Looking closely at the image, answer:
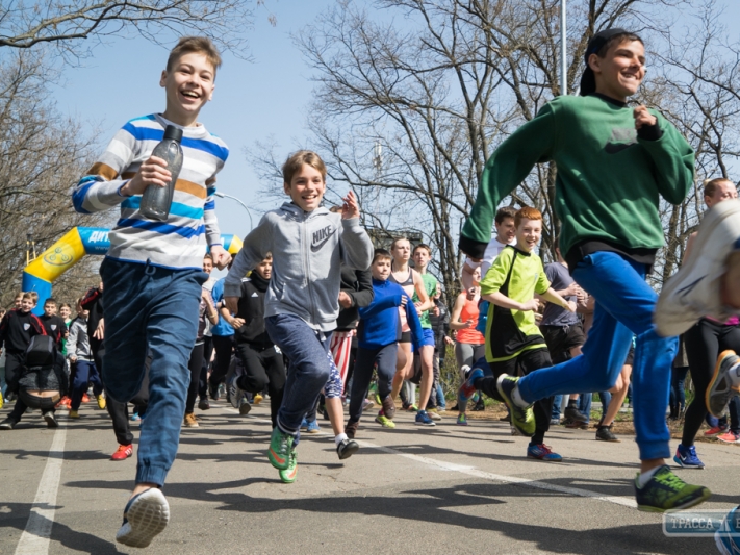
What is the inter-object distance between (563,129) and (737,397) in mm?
4711

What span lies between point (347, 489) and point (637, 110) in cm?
258

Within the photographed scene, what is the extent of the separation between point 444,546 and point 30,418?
449 inches

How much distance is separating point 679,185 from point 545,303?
224 inches

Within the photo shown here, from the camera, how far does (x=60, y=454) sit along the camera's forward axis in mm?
7539

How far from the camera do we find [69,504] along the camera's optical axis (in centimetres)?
466

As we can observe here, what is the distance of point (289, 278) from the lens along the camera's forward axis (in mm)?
5521

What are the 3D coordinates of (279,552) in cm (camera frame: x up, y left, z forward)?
(-106, 35, 333)

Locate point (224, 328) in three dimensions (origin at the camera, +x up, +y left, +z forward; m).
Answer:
(-0.72, 2.06, 12.17)

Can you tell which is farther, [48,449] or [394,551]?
[48,449]

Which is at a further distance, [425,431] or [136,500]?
[425,431]

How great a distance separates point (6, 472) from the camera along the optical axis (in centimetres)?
633

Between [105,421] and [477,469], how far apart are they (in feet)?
25.1

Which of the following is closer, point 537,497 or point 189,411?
point 537,497

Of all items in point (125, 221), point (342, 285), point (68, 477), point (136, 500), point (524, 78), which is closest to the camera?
point (136, 500)

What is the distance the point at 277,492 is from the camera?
4.94 metres

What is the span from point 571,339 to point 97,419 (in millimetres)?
7149

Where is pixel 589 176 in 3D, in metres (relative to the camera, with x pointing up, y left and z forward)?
(0.49, -1.08, 4.22)

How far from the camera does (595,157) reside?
4.23m

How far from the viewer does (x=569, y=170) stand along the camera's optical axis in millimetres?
4282

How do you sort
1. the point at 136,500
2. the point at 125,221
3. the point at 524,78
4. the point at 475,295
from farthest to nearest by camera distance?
the point at 524,78
the point at 475,295
the point at 125,221
the point at 136,500

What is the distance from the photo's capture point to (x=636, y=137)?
13.9 ft

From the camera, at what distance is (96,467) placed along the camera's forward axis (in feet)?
21.4
